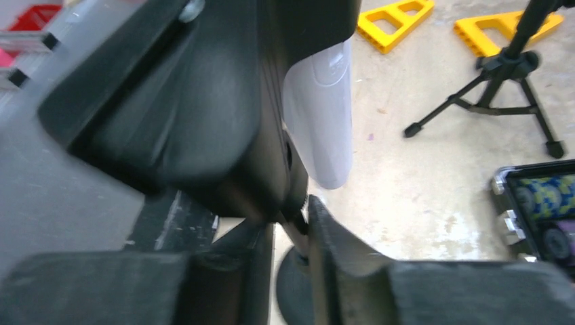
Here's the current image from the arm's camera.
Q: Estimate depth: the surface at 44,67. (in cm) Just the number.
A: 60.4
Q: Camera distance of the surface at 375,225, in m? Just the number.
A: 0.327
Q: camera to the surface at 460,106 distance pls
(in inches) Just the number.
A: 13.7
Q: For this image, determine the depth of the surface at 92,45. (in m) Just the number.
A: 0.612
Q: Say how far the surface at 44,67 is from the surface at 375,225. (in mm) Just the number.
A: 722
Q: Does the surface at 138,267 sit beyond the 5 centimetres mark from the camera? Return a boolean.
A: False
